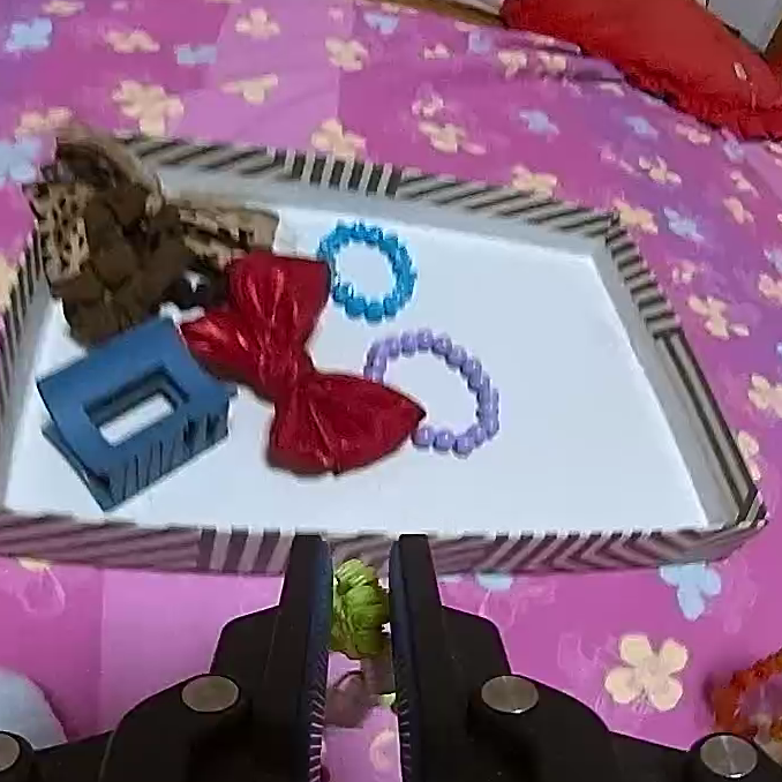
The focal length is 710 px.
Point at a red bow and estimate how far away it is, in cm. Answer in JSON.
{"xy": [335, 425], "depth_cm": 29.1}
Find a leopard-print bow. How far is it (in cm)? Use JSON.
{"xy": [122, 253], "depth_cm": 29.6}
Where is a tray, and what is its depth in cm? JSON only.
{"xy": [609, 461], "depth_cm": 33.7}
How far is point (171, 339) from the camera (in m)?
0.275
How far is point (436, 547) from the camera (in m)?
0.246
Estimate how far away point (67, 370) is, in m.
0.250
